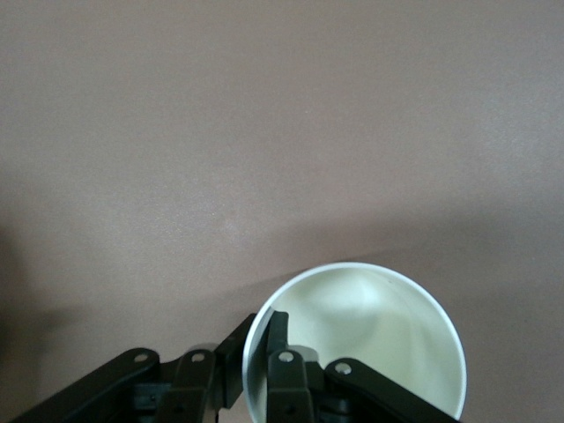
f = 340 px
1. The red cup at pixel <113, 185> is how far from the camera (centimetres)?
No red cup in view, so I can't say.
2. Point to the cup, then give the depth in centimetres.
<370, 335>, 19.6 centimetres
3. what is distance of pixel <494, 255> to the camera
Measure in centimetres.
19.2 centimetres.
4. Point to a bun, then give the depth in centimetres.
I can't find the bun in this picture.
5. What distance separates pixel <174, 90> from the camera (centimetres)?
21.1 centimetres.
